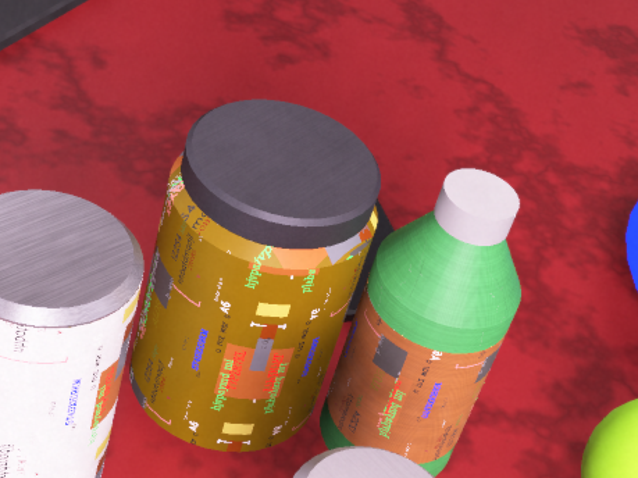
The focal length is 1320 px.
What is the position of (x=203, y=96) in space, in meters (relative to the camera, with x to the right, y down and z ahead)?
(-0.064, -0.079, 0.743)

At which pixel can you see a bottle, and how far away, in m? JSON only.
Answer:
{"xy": [428, 325], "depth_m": 0.503}

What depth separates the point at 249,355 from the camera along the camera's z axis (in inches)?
20.15

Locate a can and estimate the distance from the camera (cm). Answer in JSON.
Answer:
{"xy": [27, 361], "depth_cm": 43.4}

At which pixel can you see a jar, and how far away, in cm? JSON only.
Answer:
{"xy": [252, 273], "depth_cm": 48.5}

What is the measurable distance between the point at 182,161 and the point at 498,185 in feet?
0.39

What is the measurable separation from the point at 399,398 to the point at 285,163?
0.11m

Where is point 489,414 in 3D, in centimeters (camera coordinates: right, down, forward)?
(7.9, 8.1, 60.8)

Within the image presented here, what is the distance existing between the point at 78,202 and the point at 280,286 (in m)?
0.08

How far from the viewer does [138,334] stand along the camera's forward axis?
1.812ft

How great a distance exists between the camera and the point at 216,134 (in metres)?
0.50

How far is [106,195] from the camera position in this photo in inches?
26.03

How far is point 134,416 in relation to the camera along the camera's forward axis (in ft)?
1.84

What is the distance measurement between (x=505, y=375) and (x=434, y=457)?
0.286ft

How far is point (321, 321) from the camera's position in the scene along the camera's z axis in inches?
20.21

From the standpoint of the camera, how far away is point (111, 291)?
437 mm

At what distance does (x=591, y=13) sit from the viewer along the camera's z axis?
93.2 centimetres
